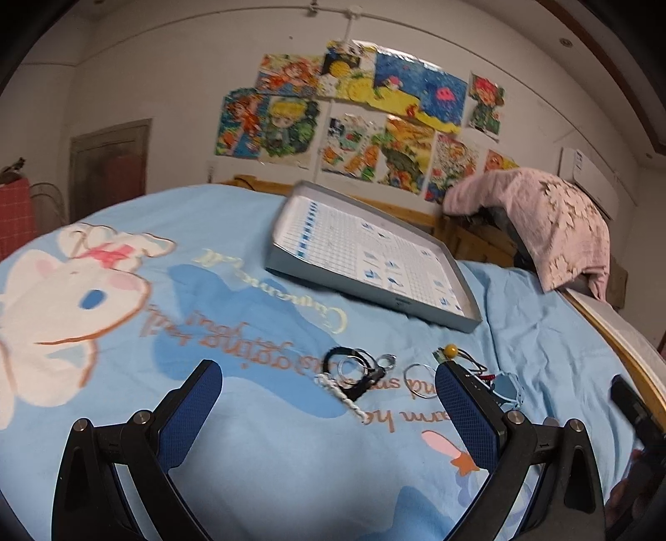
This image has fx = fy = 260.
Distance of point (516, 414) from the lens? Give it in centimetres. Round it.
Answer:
That's 6 centimetres.
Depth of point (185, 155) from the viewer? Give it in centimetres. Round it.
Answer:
Estimated at 109 centimetres.
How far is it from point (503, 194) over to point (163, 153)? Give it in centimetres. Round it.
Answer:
~163 centimetres
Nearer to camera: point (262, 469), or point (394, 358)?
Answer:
Point (262, 469) is nearer the lens.
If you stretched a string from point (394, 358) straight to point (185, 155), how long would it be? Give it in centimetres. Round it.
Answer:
Straight line: 143 centimetres.
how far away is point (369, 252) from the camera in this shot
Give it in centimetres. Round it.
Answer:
The camera is 43 centimetres from point (369, 252).
